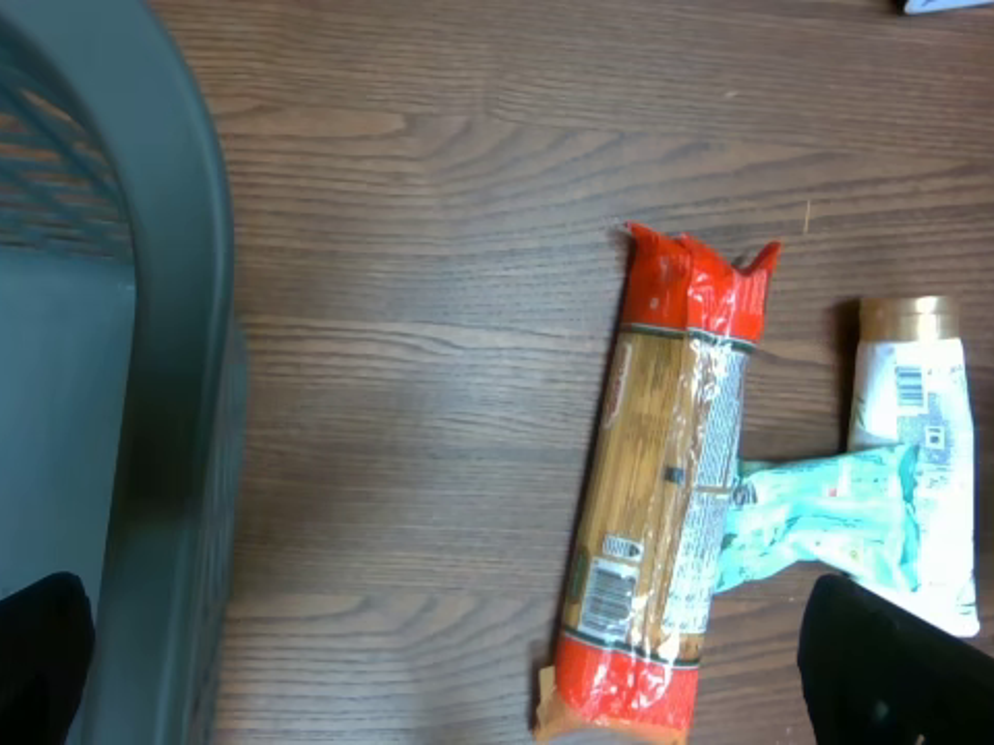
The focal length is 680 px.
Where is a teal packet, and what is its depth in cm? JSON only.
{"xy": [821, 510], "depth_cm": 38.5}
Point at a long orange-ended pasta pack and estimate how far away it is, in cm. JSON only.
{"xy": [620, 683], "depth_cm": 37.8}
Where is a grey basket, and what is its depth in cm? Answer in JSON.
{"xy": [7, 344], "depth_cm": 35.7}
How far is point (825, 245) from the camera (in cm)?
41.9
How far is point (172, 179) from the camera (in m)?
0.11
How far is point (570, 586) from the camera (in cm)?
39.6
